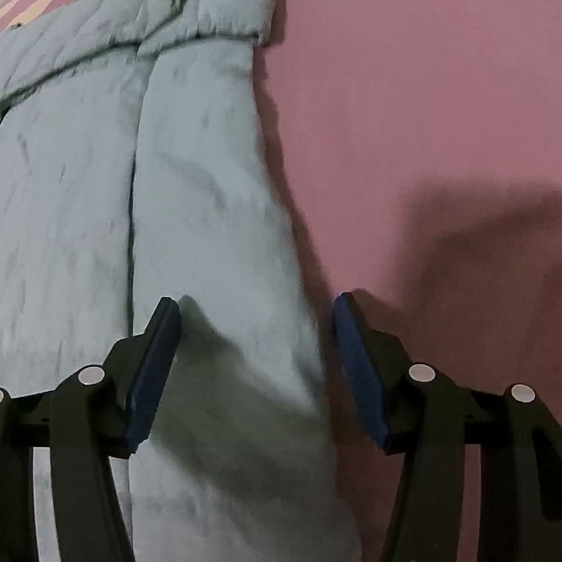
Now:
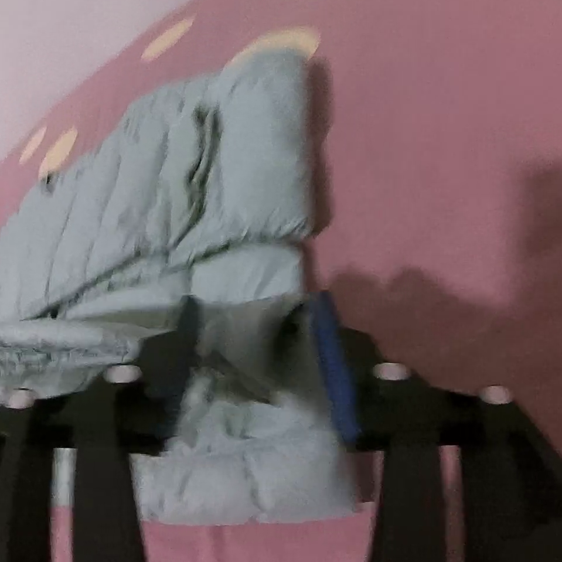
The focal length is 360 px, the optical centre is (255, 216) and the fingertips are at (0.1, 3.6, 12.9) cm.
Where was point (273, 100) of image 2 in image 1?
out of view
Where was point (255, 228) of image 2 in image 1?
[221, 25]
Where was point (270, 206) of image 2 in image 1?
[237, 15]
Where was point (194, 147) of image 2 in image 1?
out of view
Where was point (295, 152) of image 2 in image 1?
out of view
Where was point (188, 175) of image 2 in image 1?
out of view
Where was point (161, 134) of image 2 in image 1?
out of view
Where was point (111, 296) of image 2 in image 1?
[74, 80]
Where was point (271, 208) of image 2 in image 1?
[237, 16]
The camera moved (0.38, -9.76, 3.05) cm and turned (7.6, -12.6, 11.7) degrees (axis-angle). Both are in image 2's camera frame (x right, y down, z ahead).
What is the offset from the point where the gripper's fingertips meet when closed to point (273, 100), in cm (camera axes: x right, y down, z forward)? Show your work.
In image 1: out of view, so can't triangulate
Depth by eye ≈ 23.6 cm
Right of the camera ≈ 1.2 cm
Down from the camera ≈ -7.9 cm
From the fingertips = (right, down, depth) − fingertips = (1.2, -7.9, 23.6) − (0.1, 3.6, 12.9) = (1.1, -11.5, 10.7) cm
Is that point where the fingertips would close? no
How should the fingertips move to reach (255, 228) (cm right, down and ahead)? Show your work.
In image 1: (221, 25)
Lens distortion: too large to triangulate
Depth by eye ≈ 19.8 cm
Right of the camera = (x − centre x) × depth ÷ focal length = (255 − 255) × 19.8 ÷ 360 = 0.0 cm
Down from the camera = (y − centre y) × depth ÷ focal length = (228 − 216) × 19.8 ÷ 360 = 0.7 cm
From the fingertips = (right, down, depth) − fingertips = (0.0, 0.7, 19.8) − (0.1, 3.6, 12.9) = (-0.1, -2.9, 6.9) cm
Is that point where the fingertips would close? no
